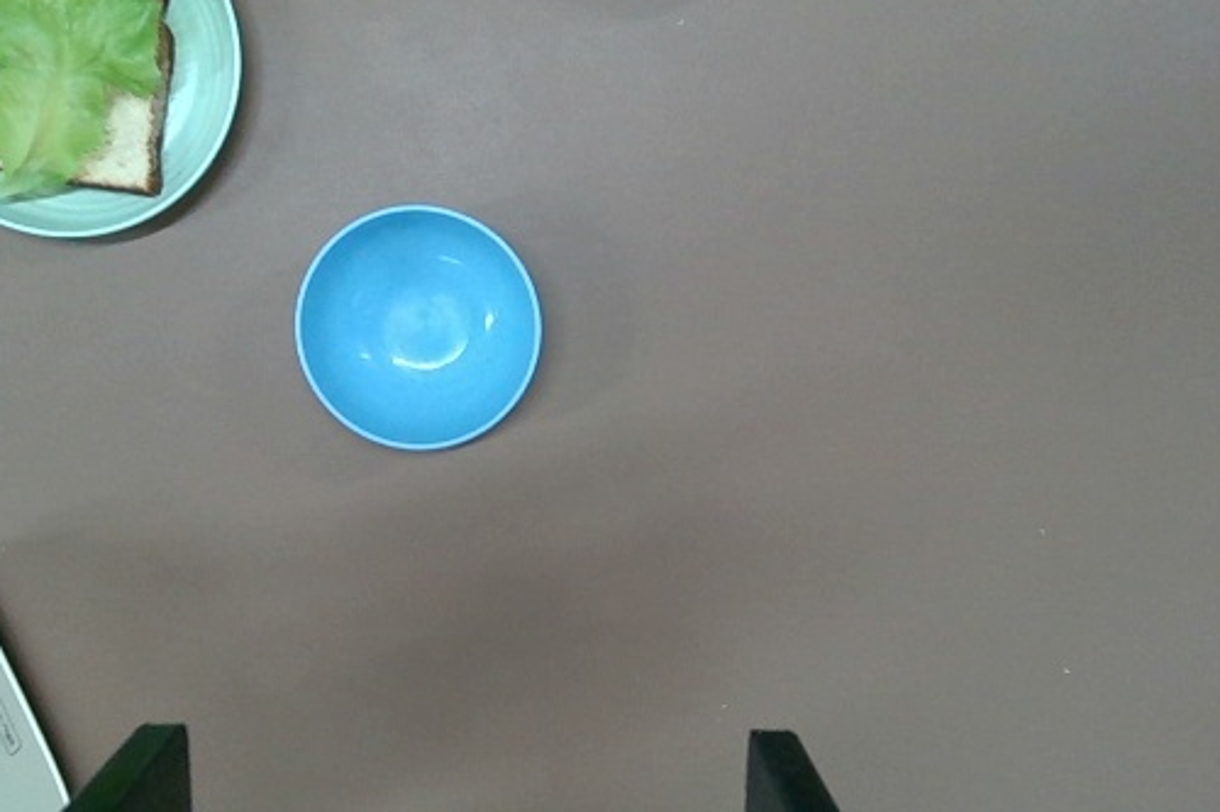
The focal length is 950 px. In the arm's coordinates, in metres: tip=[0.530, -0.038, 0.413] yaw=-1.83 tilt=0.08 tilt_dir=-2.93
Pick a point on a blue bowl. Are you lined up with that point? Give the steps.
Blue bowl: at (418, 310)
Spot straight below the gripper: (490, 396)
Gap right in the image ≈ -0.042 m
Gap up in the image ≈ 0.049 m
Image right, in the arm's axes = (cos(yaw), sin(yaw)) = (cos(-1.83), sin(-1.83)) = (-0.256, -0.967)
Image up, in the arm's axes = (-sin(yaw), cos(yaw)) = (0.967, -0.256)
Move = gap right × image right + gap up × image up = -0.042 × (-0.256, -0.967) + 0.049 × (0.967, -0.256) = (0.058, 0.028) m
Target = tip + move = (0.530, -0.038) + (0.058, 0.028) = (0.588, -0.010) m
Distance to move = √(0.058² + 0.028²) = 0.064 m
Lined up (within 0.02 m)? 0.064 ≥ 0.02, so no
